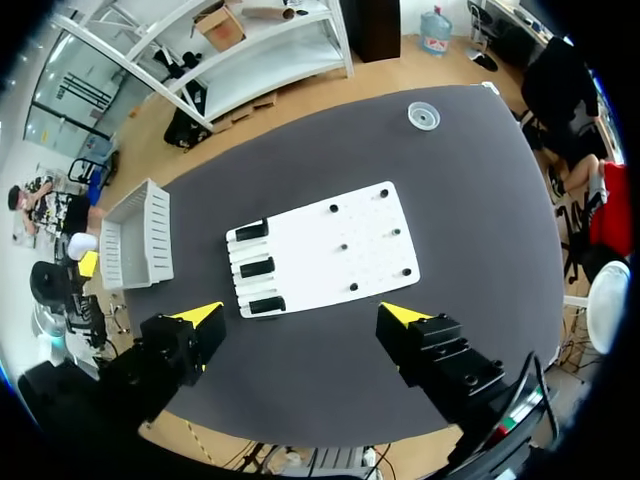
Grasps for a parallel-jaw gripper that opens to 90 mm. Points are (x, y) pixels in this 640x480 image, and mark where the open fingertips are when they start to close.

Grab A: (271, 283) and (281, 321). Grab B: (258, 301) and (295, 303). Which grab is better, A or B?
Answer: A

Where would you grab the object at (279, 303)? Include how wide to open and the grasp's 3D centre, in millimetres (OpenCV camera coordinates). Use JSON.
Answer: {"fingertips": [[270, 290], [275, 315]], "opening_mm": 42, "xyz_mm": [-56, 112, 324]}

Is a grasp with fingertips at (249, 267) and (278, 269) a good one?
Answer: No

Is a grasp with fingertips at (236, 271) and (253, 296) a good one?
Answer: No

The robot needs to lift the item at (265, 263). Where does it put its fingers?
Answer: [[259, 255], [265, 280]]

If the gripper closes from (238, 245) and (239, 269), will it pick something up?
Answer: No

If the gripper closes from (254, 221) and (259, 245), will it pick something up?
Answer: Yes

